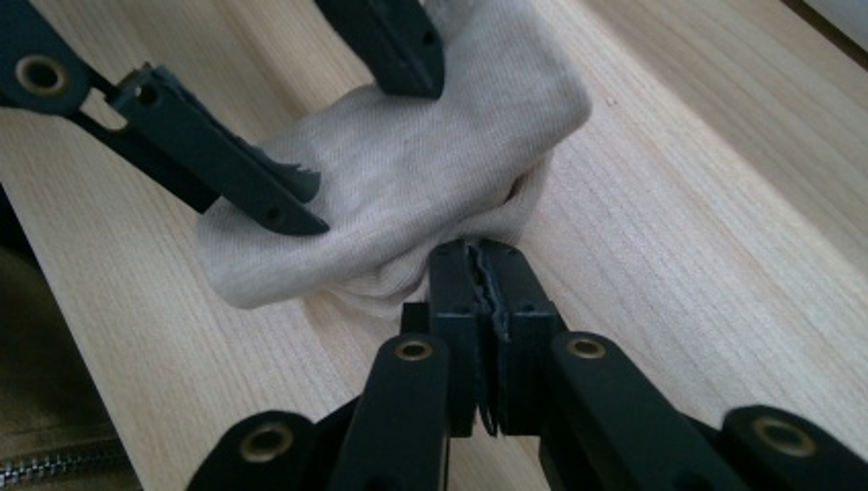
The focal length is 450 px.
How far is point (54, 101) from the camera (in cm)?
6.2
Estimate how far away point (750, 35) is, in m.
0.13
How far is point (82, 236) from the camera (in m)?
0.13
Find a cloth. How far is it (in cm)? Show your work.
Location: (432, 166)
Opposite edges: (254, 306), (558, 47)
Apparent span = √((558 - 254)² + (306 - 47)²) = 399 px
Real span ≈ 7.9 cm
Distance from the camera = focal length × real span / apparent span = 450 × 7.9 / 399 = 8.9 cm
